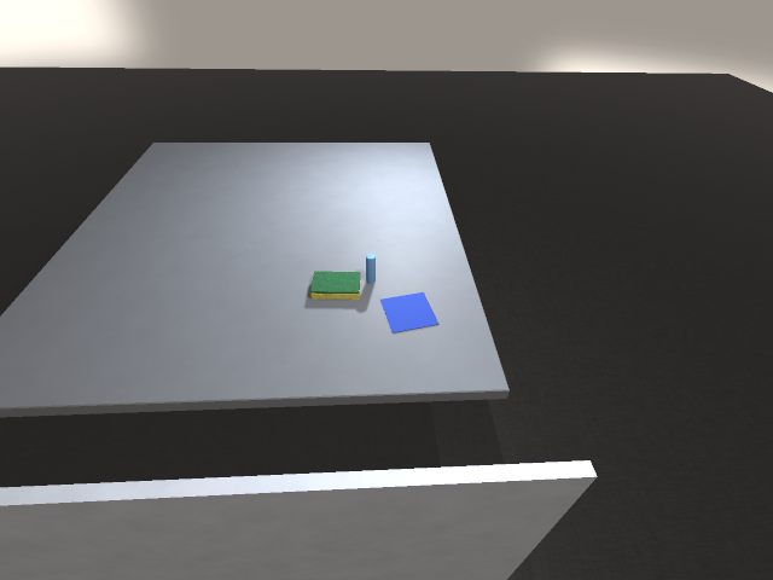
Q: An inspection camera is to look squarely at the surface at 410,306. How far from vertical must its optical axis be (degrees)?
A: 0 deg
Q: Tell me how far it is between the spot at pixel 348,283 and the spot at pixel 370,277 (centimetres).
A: 5.4 centimeters
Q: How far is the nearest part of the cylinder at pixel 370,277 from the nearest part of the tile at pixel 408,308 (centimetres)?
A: 5.6 centimeters
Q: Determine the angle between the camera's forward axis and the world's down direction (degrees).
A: 47 deg
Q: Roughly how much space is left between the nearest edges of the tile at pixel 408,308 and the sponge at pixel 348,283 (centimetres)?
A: 4.7 centimeters
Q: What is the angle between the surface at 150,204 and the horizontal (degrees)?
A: 0 deg
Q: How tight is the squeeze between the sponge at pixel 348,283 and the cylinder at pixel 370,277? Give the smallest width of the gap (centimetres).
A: 1.3 centimeters
